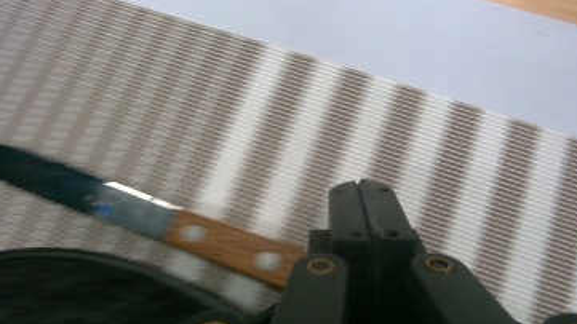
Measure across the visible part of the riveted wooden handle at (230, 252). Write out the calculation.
Real size ~ 1.3 cm
Edges: (226, 265), (240, 230)
Size in pixels = sqrt((240 - 226)**2 + (265 - 230)**2) = 38 px
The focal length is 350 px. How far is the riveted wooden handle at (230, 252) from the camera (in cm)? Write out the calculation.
Distance = focal length * real size / size in pixels = 350 * 1.3 / 38 = 12.0 cm
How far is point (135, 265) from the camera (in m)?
0.100
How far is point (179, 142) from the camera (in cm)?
13.4
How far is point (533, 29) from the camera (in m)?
0.143
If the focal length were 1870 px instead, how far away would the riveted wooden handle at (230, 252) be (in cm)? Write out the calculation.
Distance = focal length * real size / size in pixels = 1870 * 1.3 / 38 = 64.0 cm
